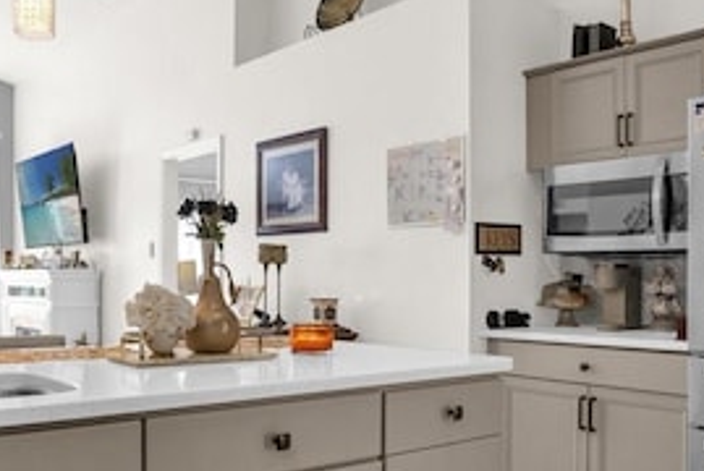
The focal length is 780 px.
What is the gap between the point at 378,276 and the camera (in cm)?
420

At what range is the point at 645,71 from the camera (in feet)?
11.5

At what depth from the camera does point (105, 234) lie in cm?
653

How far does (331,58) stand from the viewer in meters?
4.45

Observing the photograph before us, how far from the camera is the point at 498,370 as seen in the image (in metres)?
2.03

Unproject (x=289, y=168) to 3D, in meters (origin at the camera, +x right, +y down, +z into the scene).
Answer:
(-0.39, -0.40, 4.71)

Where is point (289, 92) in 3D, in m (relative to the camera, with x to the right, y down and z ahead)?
(-0.40, -0.86, 4.73)

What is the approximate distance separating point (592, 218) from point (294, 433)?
2516 mm

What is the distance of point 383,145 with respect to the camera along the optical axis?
13.6 ft

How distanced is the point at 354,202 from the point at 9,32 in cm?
449

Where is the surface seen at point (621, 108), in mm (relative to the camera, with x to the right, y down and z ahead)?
(1176, -556, 3579)

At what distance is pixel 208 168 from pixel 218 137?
435cm

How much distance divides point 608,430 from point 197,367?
2013 millimetres

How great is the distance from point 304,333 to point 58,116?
6.06 m

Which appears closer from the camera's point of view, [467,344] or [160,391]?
[160,391]

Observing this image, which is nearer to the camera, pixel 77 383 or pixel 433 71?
pixel 77 383

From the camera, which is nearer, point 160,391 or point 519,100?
point 160,391

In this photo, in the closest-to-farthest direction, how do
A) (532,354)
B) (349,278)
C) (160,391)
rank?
(160,391)
(532,354)
(349,278)

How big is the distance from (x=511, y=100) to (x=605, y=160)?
1.80 feet

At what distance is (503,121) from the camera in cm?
387

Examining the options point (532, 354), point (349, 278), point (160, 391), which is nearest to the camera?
point (160, 391)

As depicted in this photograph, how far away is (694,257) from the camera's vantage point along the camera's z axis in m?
2.78

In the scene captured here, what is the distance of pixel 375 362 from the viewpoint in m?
1.95
